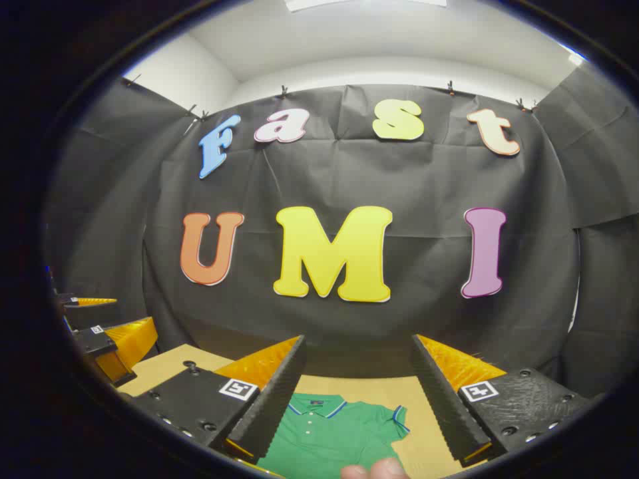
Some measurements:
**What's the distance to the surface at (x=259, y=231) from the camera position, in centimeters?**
about 67.0 centimeters

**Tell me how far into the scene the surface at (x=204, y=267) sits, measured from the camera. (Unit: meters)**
about 0.689 meters

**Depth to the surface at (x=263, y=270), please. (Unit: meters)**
about 0.641 meters

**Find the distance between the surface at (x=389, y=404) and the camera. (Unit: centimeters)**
about 40.5 centimeters

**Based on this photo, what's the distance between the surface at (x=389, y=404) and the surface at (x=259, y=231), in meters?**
about 0.721 meters

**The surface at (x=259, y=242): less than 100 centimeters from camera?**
yes

